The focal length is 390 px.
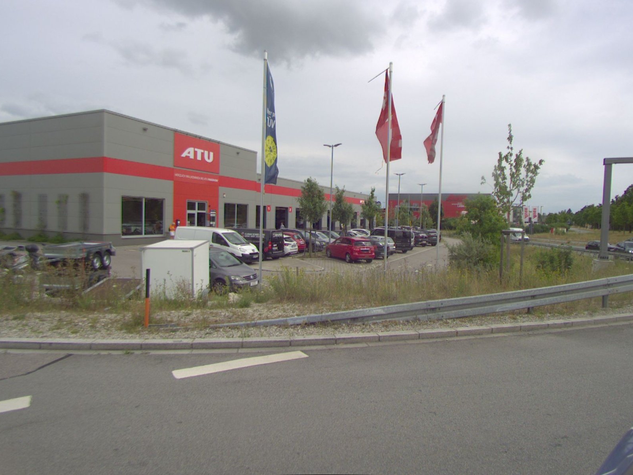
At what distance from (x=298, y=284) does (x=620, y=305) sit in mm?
6283

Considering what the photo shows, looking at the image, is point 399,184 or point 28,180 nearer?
point 28,180

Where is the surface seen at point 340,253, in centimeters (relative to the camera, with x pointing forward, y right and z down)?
(2628, 160, 100)

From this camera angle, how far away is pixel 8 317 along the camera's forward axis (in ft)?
20.4

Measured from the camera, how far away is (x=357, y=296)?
8485mm

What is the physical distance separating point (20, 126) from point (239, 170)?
17.7 meters

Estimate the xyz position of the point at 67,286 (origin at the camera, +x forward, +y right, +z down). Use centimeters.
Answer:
(823, -509, 96)

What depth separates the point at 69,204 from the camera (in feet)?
94.0

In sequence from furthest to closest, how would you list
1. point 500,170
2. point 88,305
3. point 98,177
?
point 98,177
point 500,170
point 88,305

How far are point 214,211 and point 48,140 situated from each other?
13443 millimetres

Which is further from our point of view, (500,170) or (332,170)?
(332,170)

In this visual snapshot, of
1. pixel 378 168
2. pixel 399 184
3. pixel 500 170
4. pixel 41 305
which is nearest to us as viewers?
pixel 41 305

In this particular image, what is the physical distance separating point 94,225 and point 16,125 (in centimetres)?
1166

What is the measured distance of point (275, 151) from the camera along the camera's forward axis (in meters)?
13.9

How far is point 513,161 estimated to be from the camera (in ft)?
40.2

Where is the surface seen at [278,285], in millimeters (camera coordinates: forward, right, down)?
(8787, -844, 1032)

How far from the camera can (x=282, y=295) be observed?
8.76 meters

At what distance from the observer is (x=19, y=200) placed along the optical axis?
103 feet

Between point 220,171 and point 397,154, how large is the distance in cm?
2562

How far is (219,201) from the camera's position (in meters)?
37.5

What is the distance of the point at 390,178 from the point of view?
13237 mm

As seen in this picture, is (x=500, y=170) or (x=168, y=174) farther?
(x=168, y=174)

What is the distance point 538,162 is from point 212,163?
29.7 m
